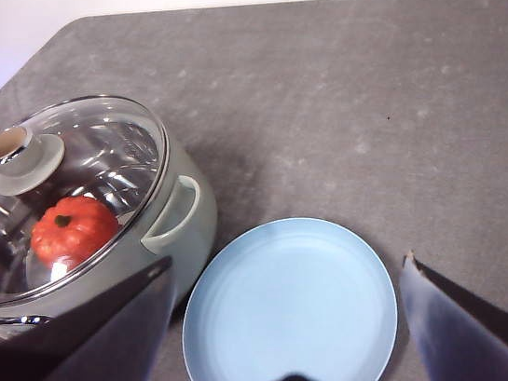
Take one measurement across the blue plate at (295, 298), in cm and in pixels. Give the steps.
True size: about 19.8 cm
Edges: (185, 314), (396, 314)
Size in pixels = 396 - 185 = 211 px
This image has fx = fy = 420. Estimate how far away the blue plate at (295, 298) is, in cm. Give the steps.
Depth = focal length * true size / size in pixels = 420 * 19.8 / 211 = 39.4 cm
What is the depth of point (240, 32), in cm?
74.9
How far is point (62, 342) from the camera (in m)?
0.079
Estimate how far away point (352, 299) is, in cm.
39.4
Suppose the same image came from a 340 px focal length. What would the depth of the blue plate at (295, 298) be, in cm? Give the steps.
Depth = focal length * true size / size in pixels = 340 * 19.8 / 211 = 31.9 cm
